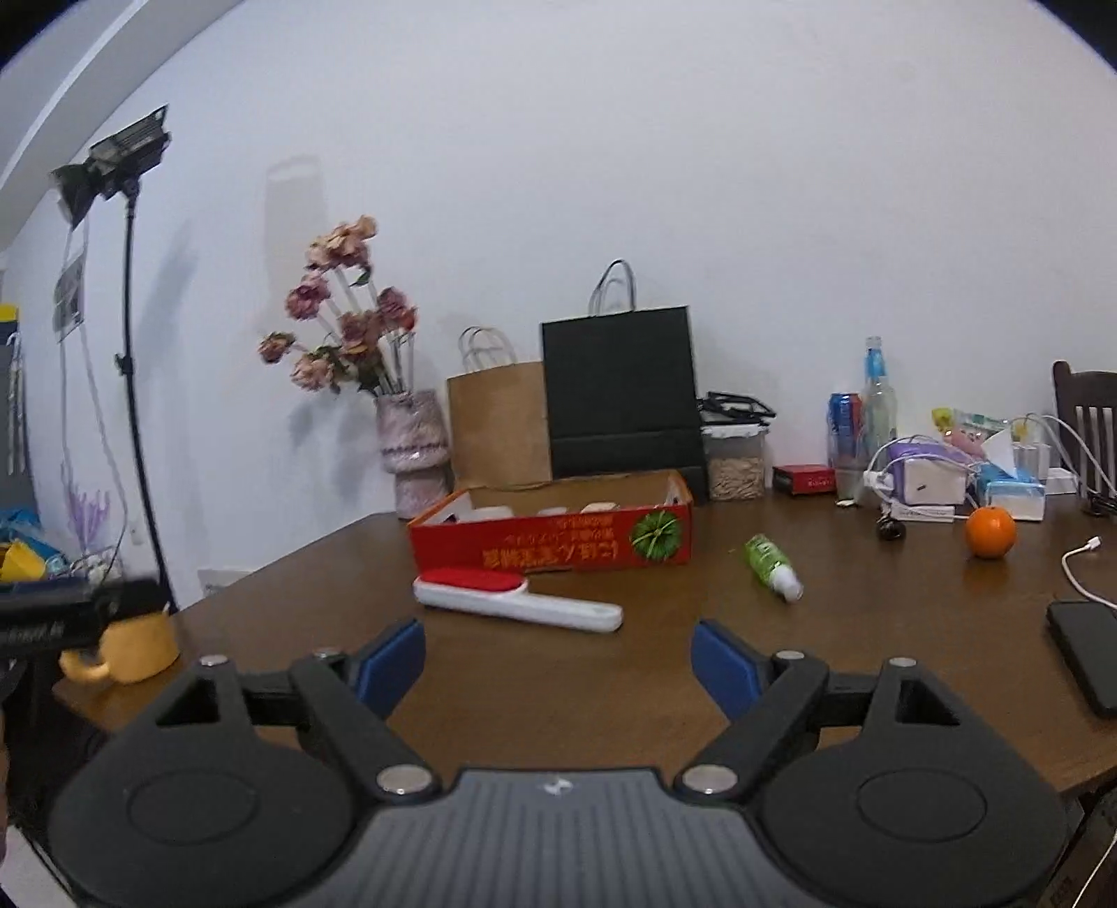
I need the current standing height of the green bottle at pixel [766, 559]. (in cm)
It stands 3.0 cm high.
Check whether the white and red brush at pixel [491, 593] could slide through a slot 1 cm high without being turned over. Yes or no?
No
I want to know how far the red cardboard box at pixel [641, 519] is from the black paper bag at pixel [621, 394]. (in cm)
Estimated: 32.6 cm.
